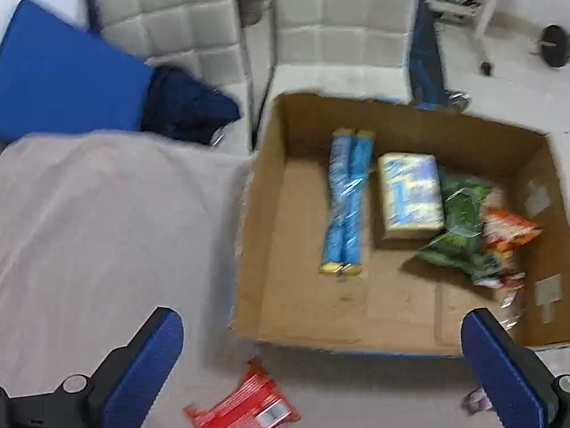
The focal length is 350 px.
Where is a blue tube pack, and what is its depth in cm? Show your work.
Pixel: (353, 204)
Edge pixels: (339, 274), (353, 130)
Span in pixels = √((353 - 339)² + (274 - 130)²) = 145 px
Real span ≈ 16.8 cm
Depth = focal length × real span / span in pixels = 350 × 16.8 / 145 = 40.6 cm
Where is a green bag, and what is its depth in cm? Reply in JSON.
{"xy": [460, 232], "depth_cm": 36.5}
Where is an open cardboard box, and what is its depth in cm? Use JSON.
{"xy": [262, 244], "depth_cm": 36.2}
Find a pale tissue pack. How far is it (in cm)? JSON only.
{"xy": [412, 193], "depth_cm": 38.5}
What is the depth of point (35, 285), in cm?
35.2
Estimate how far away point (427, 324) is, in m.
0.366
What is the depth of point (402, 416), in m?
0.323
